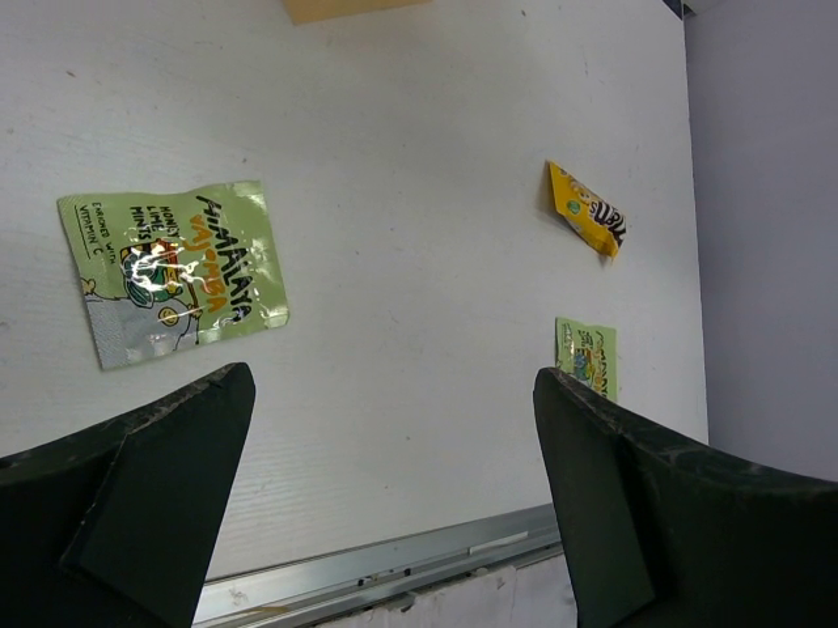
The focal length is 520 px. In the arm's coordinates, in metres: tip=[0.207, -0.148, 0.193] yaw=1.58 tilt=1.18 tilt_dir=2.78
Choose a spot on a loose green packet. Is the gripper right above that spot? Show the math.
Loose green packet: at (172, 268)
Going straight down, the gripper lands at: (187, 386)
Gap right in the picture ~ -0.014 m
Gap up in the picture ~ 0.062 m
Picture right, in the arm's axes = (cos(yaw), sin(yaw)) = (cos(1.58), sin(1.58)) = (-0.009, 1.000)
Picture up, in the arm's axes = (-sin(yaw), cos(yaw)) = (-1.000, -0.009)
Move = gap right * picture right + gap up * picture up = -0.014 * (-0.009, 1.000) + 0.062 * (-1.000, -0.009) = (-0.062, -0.015) m
New position = tip + move = (0.207, -0.148) + (-0.062, -0.015) = (0.145, -0.163) m
Distance to move = sqrt((-0.062)**2 + (-0.015)**2) = 0.064 m
Lined up (within 0.02 m)? 0.064 >= 0.02, so no
